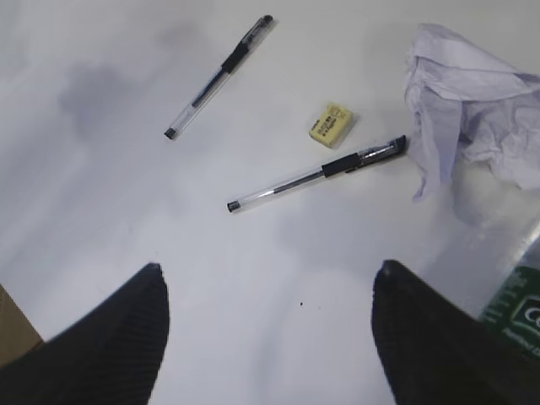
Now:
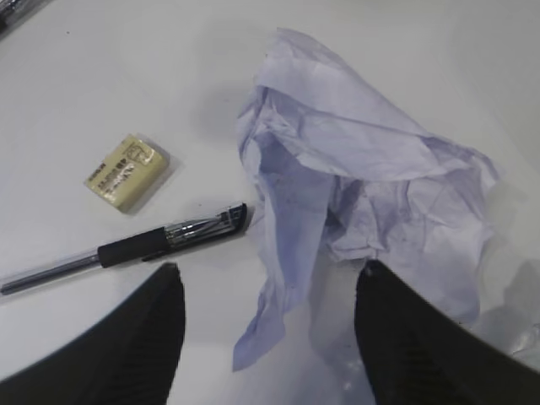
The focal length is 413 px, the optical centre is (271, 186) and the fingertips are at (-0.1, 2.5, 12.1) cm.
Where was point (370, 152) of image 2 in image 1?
[484, 86]
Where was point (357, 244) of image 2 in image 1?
[482, 149]
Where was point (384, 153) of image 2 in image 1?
[493, 85]
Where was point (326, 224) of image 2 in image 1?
[460, 139]
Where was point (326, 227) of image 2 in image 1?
[460, 141]
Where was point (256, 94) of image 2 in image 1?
[412, 62]
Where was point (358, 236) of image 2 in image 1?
[482, 144]
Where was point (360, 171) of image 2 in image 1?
[479, 96]
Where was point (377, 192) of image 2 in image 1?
[493, 119]
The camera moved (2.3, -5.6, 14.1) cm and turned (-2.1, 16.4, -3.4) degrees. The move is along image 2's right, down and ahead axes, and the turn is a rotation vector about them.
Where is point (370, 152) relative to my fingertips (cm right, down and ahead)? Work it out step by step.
In image 1: (484, 86)
Lens distortion: small
Without the rotation = (484, 86) rotated by (2.1, -16.4, 3.4) degrees = (357, 89)
Parallax in y = 89 − 152 = -63 px
Pixels from centre = 89 − 186 = -97 px
Depth = (focal length × move down − pixels from centre × move ahead) / parallax = (413 × (-5.6) − (-97) × 14.1) / (-63) = (-2312.8 − (-1367.7)) / (-63) = -945.1 / (-63) = 15.0 cm
Right of the camera = (x − centre x) × depth / focal length = (370 − 271) × 15.0 / 413 = 3.6 cm
Down from the camera = (y − centre y) × depth / focal length = (152 − 186) × 15.0 / 413 = -1.2 cm
Offset = (right, down, depth) − fingertips = (3.6, -1.2, 15.0) − (-0.1, 2.5, 12.1) = (3.7, -3.7, 2.9) cm
Would closing now pinch that exact spot? no
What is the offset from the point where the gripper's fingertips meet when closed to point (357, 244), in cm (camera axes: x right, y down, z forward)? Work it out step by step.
In image 1: (482, 149)
Lens distortion: small
Without the rotation = (482, 149) rotated by (2.1, -16.4, 3.4) degrees = (351, 146)
Parallax in y = 146 − 244 = -98 px
Pixels from centre = 146 − 186 = -40 px
Depth = (focal length × move down − pixels from centre × move ahead) / parallax = (413 × (-5.6) − (-40) × 14.1) / (-98) = (-2312.8 − (-564)) / (-98) = -1748.8 / (-98) = 17.8 cm
Right of the camera = (x − centre x) × depth / focal length = (357 − 271) × 17.8 / 413 = 3.7 cm
Down from the camera = (y − centre y) × depth / focal length = (244 − 186) × 17.8 / 413 = 2.5 cm
Offset = (right, down, depth) − fingertips = (3.7, 2.5, 17.8) − (-0.1, 2.5, 12.1) = (3.8, 0.0, 5.7) cm
Would closing now pinch that exact spot? no
